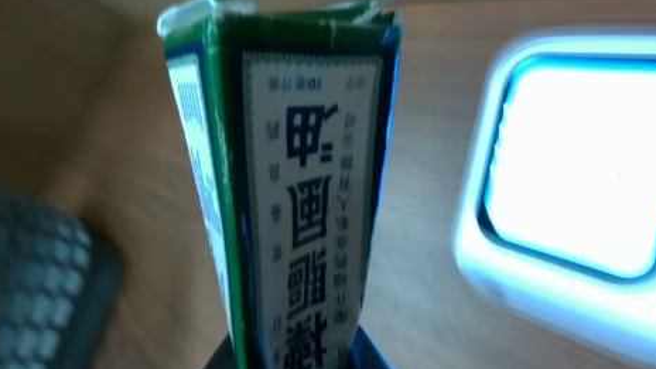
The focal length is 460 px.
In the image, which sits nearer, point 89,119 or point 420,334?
point 420,334

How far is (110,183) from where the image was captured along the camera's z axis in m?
0.601

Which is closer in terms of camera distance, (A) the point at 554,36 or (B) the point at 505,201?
(B) the point at 505,201

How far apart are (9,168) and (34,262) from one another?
35.6 cm

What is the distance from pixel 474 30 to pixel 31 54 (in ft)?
2.281

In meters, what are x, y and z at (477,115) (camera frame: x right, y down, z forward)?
(0.096, -0.045, 0.303)

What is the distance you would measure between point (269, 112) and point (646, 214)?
0.169 m

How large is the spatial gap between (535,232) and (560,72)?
66mm

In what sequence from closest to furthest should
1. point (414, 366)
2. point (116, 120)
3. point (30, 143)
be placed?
point (414, 366) → point (116, 120) → point (30, 143)

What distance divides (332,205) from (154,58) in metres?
0.652

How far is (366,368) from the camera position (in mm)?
72

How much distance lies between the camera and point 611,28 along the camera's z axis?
26.8 cm

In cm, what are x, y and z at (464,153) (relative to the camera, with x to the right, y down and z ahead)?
(8.7, -2.0, 30.1)

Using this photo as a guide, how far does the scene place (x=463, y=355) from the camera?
10.34 inches

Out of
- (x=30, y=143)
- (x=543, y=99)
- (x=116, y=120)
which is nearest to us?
(x=543, y=99)

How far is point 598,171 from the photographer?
0.180 metres

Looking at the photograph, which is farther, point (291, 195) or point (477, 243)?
point (477, 243)

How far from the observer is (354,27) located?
2.31 inches

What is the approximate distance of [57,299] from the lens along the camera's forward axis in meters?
0.467

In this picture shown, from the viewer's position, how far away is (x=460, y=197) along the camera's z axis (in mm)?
293

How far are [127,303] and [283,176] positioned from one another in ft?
1.617

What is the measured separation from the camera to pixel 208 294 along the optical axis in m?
0.408

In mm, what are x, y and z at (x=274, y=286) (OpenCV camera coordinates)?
(-7, 14, 63)
